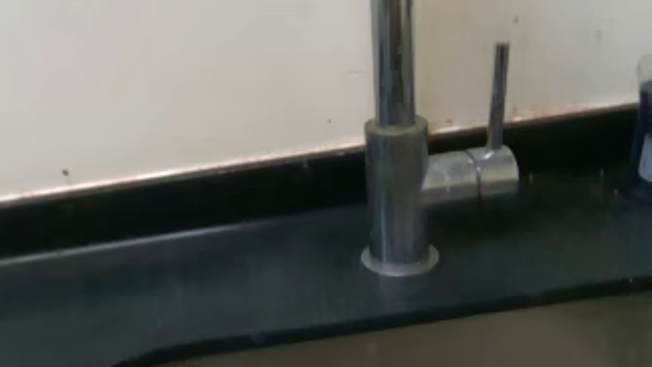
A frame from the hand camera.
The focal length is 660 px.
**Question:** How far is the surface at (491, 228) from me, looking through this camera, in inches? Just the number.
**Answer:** 18.7

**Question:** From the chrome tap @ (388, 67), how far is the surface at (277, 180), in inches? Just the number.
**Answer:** 5.5

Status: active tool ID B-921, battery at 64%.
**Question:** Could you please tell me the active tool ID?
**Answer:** The active tool ID is B-921.

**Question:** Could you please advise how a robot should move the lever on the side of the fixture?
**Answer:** Grip it lightly and move it slowly.

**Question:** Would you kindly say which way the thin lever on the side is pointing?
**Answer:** The thin lever is pointing upward.

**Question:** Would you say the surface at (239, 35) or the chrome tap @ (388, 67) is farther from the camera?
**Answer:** surface at (239, 35)

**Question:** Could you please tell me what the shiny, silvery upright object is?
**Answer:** It is a kitchen-style mixer tap with a side lever.

